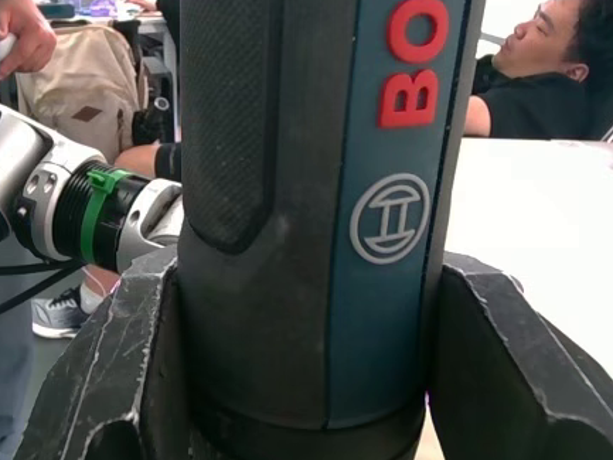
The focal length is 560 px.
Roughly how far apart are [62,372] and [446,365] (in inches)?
1.97

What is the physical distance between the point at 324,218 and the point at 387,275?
0.040 feet

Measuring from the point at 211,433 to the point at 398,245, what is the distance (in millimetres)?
41

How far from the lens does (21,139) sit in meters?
0.29

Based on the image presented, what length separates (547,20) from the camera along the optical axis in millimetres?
1067

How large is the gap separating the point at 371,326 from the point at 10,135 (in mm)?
284

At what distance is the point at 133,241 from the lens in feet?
0.90

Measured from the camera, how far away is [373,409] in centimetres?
7.8

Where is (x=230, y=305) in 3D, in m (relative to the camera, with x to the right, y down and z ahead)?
(-0.010, 0.009, 0.070)

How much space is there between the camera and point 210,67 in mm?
63

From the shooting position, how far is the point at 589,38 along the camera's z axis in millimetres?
1030

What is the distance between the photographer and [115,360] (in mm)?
62

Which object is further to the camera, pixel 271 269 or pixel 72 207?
pixel 72 207

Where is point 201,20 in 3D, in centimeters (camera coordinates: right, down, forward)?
(-1.2, -2.4, 6.2)

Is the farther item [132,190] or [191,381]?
[132,190]

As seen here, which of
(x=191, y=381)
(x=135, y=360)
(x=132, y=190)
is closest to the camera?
(x=135, y=360)

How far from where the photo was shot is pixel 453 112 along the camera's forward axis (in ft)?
0.21

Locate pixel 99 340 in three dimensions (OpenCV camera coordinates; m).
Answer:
(-0.025, 0.013, 0.066)

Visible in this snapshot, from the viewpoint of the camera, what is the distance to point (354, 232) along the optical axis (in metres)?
0.06

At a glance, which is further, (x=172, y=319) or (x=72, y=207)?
(x=72, y=207)

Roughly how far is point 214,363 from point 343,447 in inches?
0.83

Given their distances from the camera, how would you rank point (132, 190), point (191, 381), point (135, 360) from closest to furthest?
1. point (135, 360)
2. point (191, 381)
3. point (132, 190)
